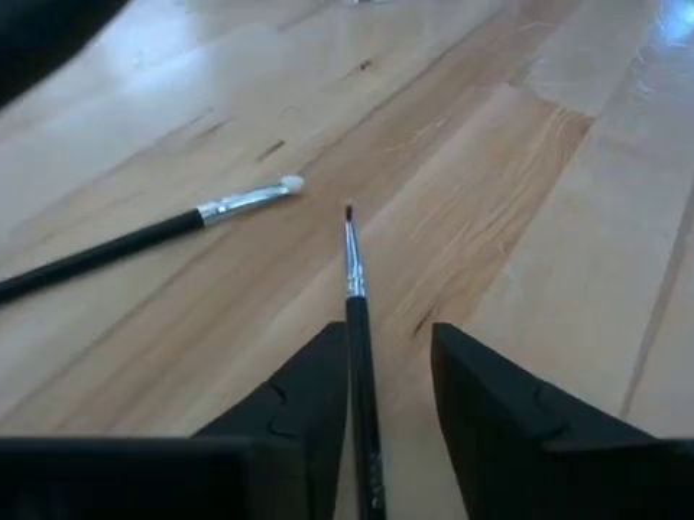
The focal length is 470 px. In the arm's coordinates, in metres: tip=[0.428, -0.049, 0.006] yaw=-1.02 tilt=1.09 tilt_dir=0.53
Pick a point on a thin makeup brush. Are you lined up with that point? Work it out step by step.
Thin makeup brush: pixel (357, 309)
Where the gripper would land if lowered vertically: (385, 384)
Gap right in the picture ≈ -0.007 m
Gap up in the picture ≈ 0.022 m
Picture right, in the arm's axes = (cos(yaw), sin(yaw)) = (cos(-1.02), sin(-1.02)) = (0.523, -0.852)
Picture up, in the arm's axes = (-sin(yaw), cos(yaw)) = (0.852, 0.523)
Move = gap right · picture right + gap up · picture up = -0.007 · (0.523, -0.852) + 0.022 · (0.852, 0.523) = (0.015, 0.017) m
New position = tip + move = (0.428, -0.049) + (0.015, 0.017) = (0.443, -0.032) m
Length of the move = √(0.015² + 0.017²) = 0.023 m
Lined up (within 0.02 m)? 0.023 ≥ 0.02, so no
